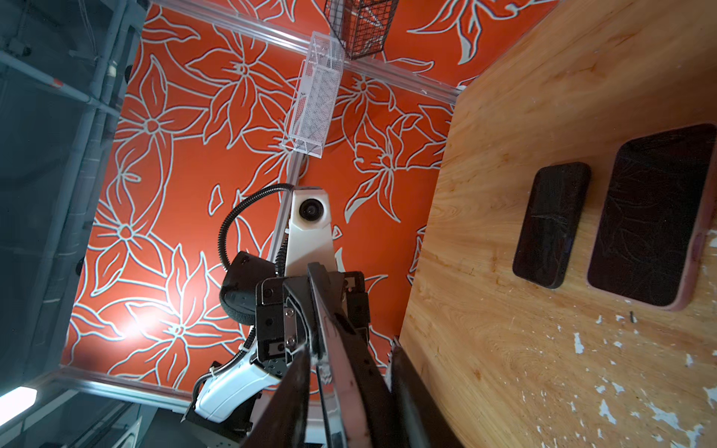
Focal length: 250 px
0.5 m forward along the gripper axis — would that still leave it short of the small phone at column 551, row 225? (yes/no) no
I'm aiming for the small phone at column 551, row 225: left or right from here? right
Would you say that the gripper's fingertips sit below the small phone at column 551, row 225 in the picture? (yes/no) yes
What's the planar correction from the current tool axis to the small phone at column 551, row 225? 0.263 m right, then 0.067 m down
